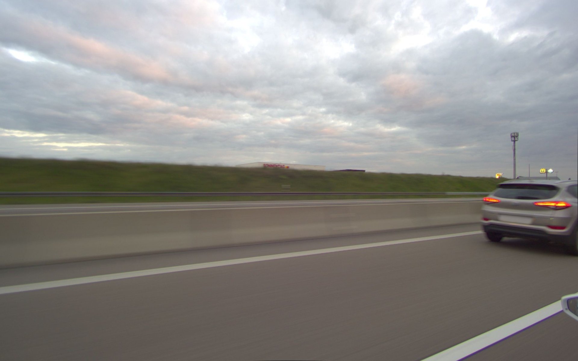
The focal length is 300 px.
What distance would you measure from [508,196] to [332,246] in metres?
3.54

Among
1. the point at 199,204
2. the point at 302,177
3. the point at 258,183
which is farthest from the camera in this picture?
the point at 302,177

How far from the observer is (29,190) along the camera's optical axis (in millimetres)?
21744

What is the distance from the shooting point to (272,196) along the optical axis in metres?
30.6

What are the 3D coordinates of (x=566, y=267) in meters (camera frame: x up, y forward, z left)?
(-1.51, 5.47, -5.09)

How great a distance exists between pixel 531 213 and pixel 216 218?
6.10 m

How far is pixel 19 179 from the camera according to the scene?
22.4 meters

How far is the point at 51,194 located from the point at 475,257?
76.5ft

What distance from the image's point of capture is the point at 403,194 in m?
40.0

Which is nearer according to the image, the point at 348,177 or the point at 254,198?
the point at 254,198

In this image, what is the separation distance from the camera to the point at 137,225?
5.75 metres

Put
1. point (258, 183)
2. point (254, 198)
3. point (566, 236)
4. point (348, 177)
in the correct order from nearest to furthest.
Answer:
point (566, 236), point (254, 198), point (258, 183), point (348, 177)

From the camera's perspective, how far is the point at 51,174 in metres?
23.8

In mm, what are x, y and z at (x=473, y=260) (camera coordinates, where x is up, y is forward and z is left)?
(-1452, 5713, -3508)

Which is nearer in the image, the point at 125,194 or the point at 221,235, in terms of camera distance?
the point at 221,235

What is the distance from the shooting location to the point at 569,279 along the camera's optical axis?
4.79 meters

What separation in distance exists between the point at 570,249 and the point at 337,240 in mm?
5311

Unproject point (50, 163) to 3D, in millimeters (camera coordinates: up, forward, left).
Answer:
(1531, 24693, 20070)

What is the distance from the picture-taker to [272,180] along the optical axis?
110 ft

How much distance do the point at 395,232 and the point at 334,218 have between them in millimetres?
2115

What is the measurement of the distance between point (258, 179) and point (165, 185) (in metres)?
9.86

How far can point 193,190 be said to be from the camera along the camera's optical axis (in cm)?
2732
